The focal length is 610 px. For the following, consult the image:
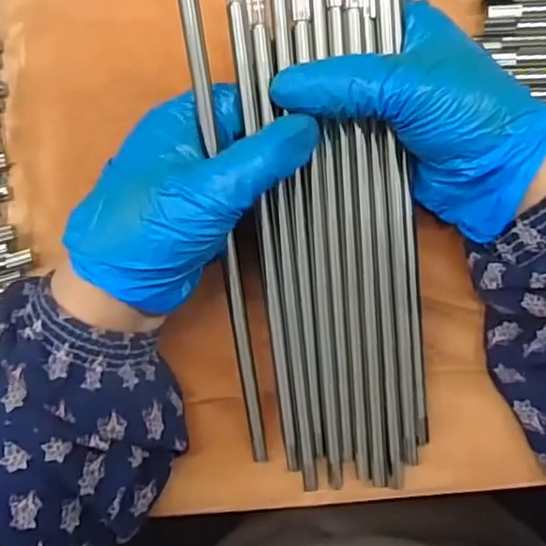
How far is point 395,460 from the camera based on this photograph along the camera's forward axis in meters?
0.311

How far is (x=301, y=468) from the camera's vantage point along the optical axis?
1.026 feet

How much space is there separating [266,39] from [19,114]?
15.3cm

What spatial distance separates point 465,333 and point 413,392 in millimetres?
39

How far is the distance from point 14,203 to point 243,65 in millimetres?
157

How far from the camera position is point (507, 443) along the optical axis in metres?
0.312

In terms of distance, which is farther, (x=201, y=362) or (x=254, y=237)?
(x=201, y=362)

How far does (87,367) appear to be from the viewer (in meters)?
0.253

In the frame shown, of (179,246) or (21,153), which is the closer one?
(179,246)

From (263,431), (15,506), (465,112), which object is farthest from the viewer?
(263,431)

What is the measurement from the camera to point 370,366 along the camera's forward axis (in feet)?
0.958

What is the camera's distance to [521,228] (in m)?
0.258

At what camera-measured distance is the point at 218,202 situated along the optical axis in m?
0.227

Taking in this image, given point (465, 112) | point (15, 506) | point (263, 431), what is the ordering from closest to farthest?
point (465, 112)
point (15, 506)
point (263, 431)

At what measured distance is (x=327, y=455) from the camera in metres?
0.312

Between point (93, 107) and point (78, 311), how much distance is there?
0.380 ft

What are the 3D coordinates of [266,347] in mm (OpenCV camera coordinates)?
(-3, 35, 292)

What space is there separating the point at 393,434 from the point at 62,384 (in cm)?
15.9

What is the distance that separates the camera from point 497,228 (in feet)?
0.851

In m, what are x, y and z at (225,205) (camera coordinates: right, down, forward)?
(-0.018, -0.026, 0.228)

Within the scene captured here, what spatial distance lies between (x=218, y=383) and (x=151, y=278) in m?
0.099

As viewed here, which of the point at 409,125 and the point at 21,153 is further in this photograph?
the point at 21,153

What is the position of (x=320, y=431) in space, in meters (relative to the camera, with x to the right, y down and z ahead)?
(0.023, 0.078, 0.308)
